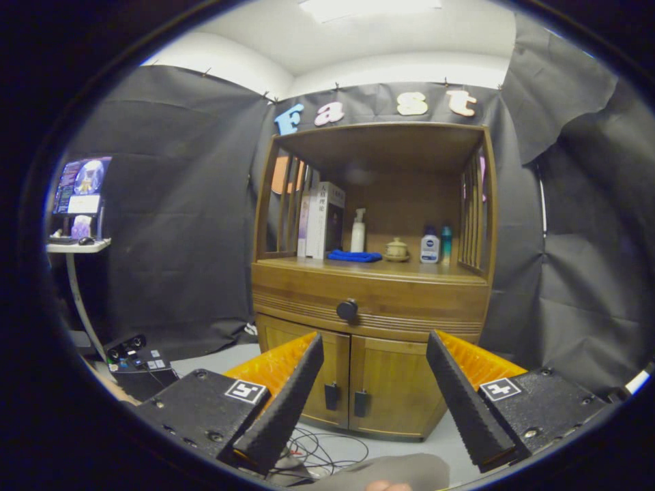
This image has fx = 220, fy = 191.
**Assess if the spot at x=224, y=186 is at a larger distance from the camera than the small lidded pot located at x=396, y=249.**
Yes

**Assess if the folded blue cloth located at x=354, y=256 is at a larger distance from the camera than the cabinet located at x=372, y=286.**
Yes

**Assess if the spot at x=462, y=238 is at a larger distance from the camera than the spot at x=357, y=269.**
Yes

**Assess if the spot at x=427, y=299 is at a larger distance from the camera than the spot at x=493, y=295.**
No

**Estimate how far the folded blue cloth located at x=354, y=256 lies from the cabinet located at x=372, y=286 in the physical scene. [inches]**
9.7

